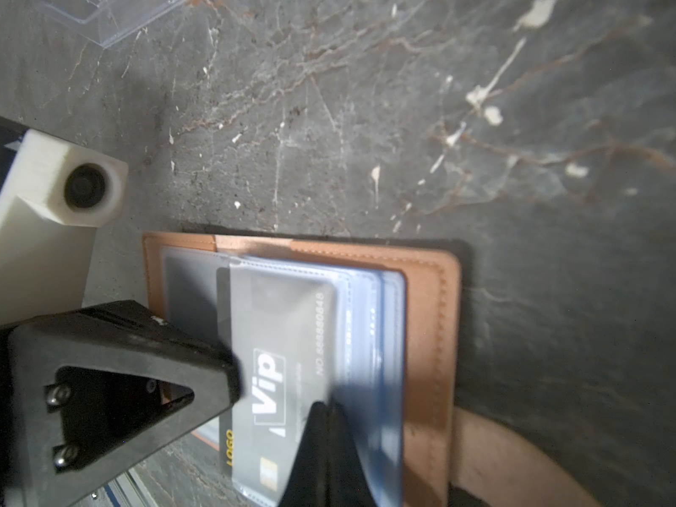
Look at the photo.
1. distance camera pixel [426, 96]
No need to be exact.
8 centimeters from the camera.
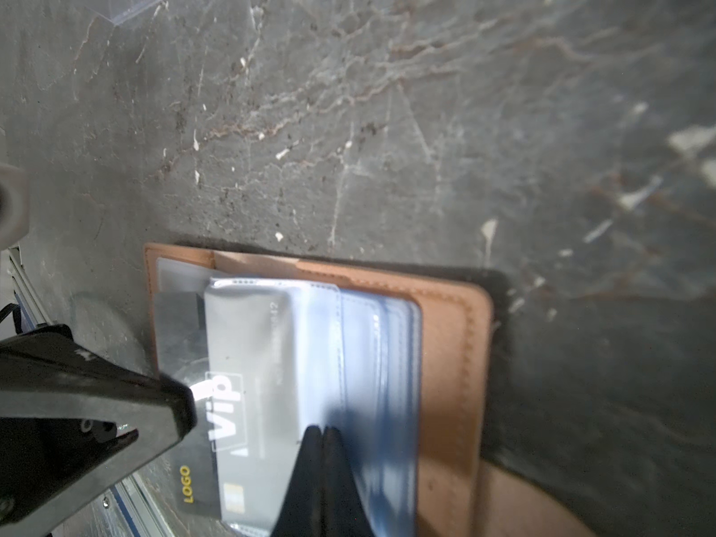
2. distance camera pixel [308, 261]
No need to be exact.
10 centimeters from the camera.
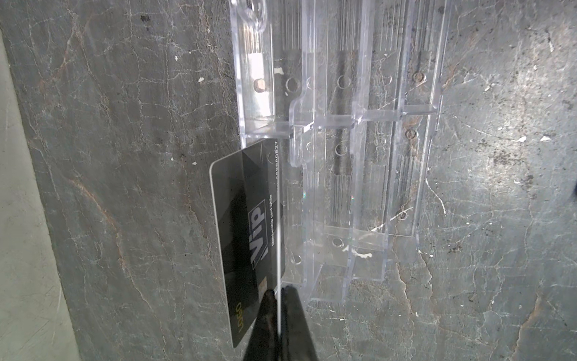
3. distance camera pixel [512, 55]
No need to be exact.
15 centimeters from the camera.
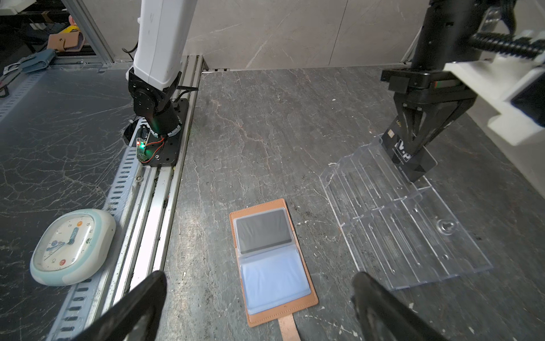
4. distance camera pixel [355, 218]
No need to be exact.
34 centimeters from the camera.
